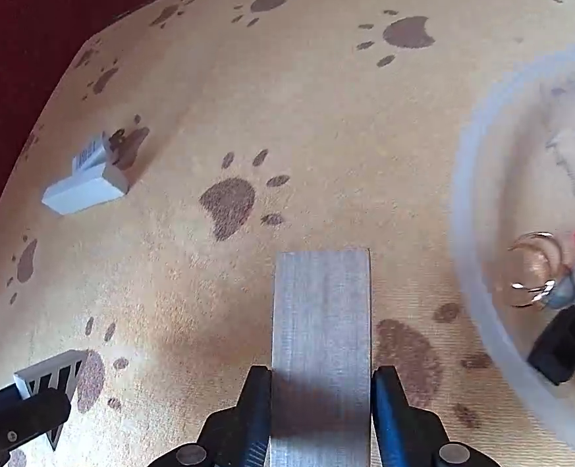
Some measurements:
Could you figure out which of the spot at pixel (251, 303) and the spot at pixel (121, 64) is farther away?
A) the spot at pixel (121, 64)
B) the spot at pixel (251, 303)
A
The spot at pixel (413, 154) or the spot at pixel (487, 192), which one's closer?
A) the spot at pixel (413, 154)
B) the spot at pixel (487, 192)
B
Which is farther away in this picture, the spot at pixel (163, 6) or the spot at pixel (365, 273)?
A) the spot at pixel (365, 273)
B) the spot at pixel (163, 6)
B
Need depth of the spot at pixel (247, 216) from the camera.
A) 130 millimeters
B) 247 millimeters
C) 69 millimeters
B
distance the spot at pixel (163, 6) and the spot at pixel (247, 216)
A) 247 millimeters
B) 674 millimeters
C) 1113 millimeters
D) 408 millimeters
D
Can you measure the spot at pixel (487, 192) to the spot at pixel (413, 154)?
A) 54 millimeters
B) 95 millimeters
A
Kindly provide the distance between the spot at pixel (121, 64) and the spot at pixel (365, 273).
A) 448 millimeters
B) 647 millimeters
C) 310 millimeters
D) 215 millimeters
A
